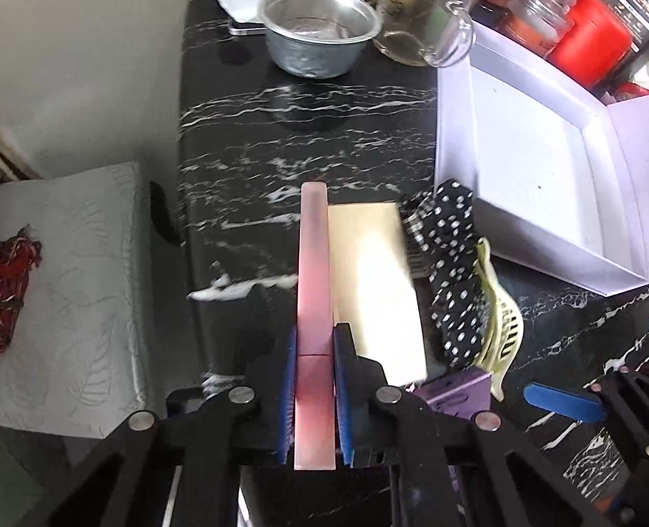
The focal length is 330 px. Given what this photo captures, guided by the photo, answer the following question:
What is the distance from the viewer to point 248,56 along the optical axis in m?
0.241

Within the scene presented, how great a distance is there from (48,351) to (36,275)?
0.134m

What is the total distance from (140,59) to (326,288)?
0.490m

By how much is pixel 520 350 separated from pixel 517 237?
87mm

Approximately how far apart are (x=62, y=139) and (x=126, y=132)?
14.4 centimetres

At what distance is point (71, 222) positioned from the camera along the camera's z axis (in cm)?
43.8

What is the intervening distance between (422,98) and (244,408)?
282 millimetres

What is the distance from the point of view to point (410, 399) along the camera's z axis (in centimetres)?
7.9

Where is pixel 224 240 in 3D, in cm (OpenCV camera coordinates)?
(-6.2, -1.4, 19.6)

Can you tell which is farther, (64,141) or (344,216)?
(64,141)

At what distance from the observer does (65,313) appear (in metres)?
0.400

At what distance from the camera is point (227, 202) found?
0.666ft

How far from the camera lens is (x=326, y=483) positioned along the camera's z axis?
0.167 m

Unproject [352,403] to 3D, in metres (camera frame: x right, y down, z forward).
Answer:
(0.007, 0.037, 0.080)

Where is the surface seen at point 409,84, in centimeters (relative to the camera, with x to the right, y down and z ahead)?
(8.0, -16.3, 26.0)

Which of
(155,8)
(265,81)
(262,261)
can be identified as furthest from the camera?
(155,8)

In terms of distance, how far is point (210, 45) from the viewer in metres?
0.240

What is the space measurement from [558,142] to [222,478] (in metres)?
0.404

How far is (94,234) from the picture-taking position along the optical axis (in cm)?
44.5

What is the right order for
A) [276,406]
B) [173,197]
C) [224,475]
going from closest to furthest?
[224,475]
[276,406]
[173,197]

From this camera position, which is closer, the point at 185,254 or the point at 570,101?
the point at 185,254

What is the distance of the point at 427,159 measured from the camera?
0.238 meters
